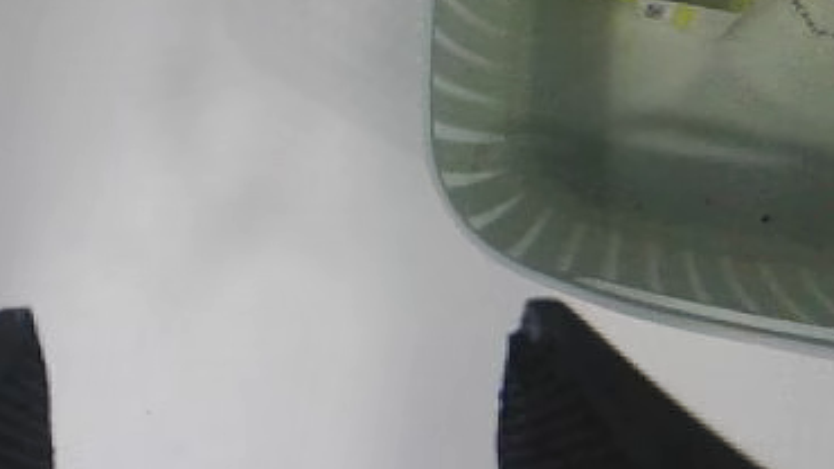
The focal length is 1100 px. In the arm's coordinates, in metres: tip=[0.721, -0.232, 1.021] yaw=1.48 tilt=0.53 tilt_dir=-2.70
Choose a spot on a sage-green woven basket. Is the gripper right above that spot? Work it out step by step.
Sage-green woven basket: at (544, 237)
Where the gripper would land: (463, 204)
Gap right in the image ≈ 0.026 m
Gap up in the image ≈ -0.005 m
Image right, in the arm's axes = (cos(yaw), sin(yaw)) = (cos(1.48), sin(1.48)) = (0.091, 0.996)
Image up, in the arm's axes = (-sin(yaw), cos(yaw)) = (-0.996, 0.091)
Move = gap right × image right + gap up × image up = 0.026 × (0.091, 0.996) + (-0.005) × (-0.996, 0.091) = (0.007, 0.025) m
New position = tip + move = (0.721, -0.232) + (0.007, 0.025) = (0.728, -0.207) m
Distance to move = √(0.007² + 0.025²) = 0.026 m
Lined up (within 0.02 m)? 0.026 ≥ 0.02, so no
